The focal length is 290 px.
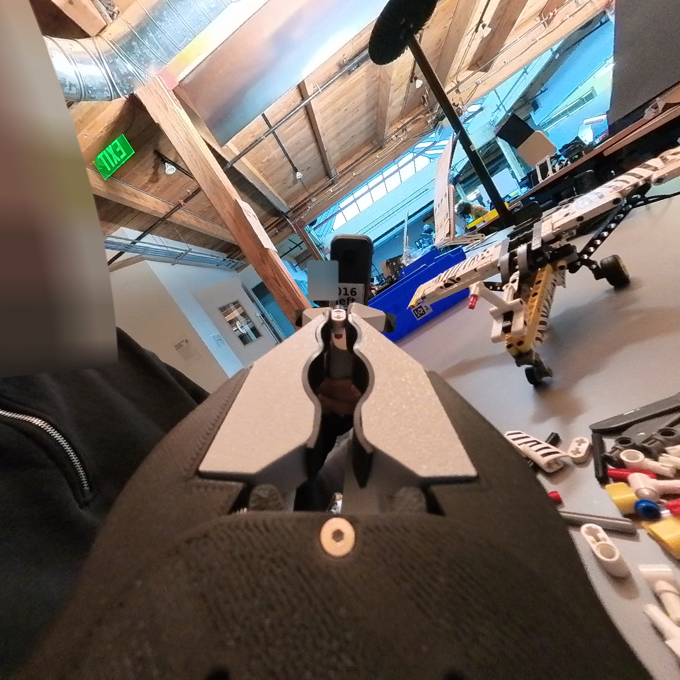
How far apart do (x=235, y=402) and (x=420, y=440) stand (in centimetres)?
5.2

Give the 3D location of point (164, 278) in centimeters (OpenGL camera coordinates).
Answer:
(-260.9, 91.7, -423.3)

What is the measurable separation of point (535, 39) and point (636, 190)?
748.3cm

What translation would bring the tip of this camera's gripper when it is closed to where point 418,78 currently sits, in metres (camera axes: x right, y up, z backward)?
(1.303, 4.344, -4.608)

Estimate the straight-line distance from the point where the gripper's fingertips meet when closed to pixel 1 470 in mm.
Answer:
256

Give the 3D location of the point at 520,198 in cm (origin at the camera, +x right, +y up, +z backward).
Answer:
(180.0, 141.1, -284.5)

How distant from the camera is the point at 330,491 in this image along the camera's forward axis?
0.27 metres

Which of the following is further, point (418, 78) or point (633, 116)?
point (418, 78)

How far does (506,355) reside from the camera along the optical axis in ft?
0.98

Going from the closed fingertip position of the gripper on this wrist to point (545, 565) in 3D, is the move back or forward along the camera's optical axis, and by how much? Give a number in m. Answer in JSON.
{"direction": "back", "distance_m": 0.103}

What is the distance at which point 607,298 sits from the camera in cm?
28.4

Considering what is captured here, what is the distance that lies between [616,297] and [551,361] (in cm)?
10.8

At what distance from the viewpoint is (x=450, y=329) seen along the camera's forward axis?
19.55 inches

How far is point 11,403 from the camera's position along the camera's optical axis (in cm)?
22.6

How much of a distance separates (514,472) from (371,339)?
0.201ft

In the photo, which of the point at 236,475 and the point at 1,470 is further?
the point at 1,470

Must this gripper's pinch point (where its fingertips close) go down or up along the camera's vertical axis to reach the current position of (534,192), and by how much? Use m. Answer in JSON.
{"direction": "up", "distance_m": 1.360}

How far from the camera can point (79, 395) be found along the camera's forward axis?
0.27 m

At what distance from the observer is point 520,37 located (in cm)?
479.2

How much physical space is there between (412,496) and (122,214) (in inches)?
196.59

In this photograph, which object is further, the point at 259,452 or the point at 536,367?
the point at 536,367

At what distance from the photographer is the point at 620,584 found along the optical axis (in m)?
0.10

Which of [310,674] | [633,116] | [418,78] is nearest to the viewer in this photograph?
[310,674]

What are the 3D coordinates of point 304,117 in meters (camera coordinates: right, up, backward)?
(-0.521, 3.224, -4.138)

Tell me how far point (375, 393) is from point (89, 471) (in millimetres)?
277

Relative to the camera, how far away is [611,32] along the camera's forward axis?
447.0 centimetres

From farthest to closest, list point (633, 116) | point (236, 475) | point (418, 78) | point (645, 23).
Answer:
point (418, 78), point (633, 116), point (645, 23), point (236, 475)
